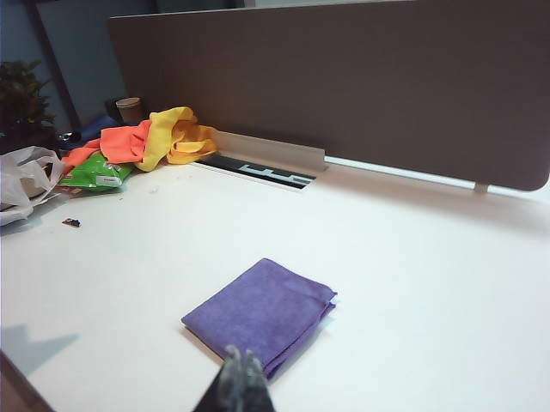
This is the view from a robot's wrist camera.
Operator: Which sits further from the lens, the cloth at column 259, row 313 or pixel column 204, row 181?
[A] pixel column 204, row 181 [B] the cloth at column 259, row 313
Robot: A
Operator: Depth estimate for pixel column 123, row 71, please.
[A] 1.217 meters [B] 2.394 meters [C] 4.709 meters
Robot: A
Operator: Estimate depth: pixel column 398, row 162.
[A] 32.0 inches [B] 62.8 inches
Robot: A
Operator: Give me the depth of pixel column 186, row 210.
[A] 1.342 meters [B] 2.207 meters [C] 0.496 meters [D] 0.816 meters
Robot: D
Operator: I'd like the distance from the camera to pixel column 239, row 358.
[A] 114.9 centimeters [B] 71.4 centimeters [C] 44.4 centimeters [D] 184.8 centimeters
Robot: C
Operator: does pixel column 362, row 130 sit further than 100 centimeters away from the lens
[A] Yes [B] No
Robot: B
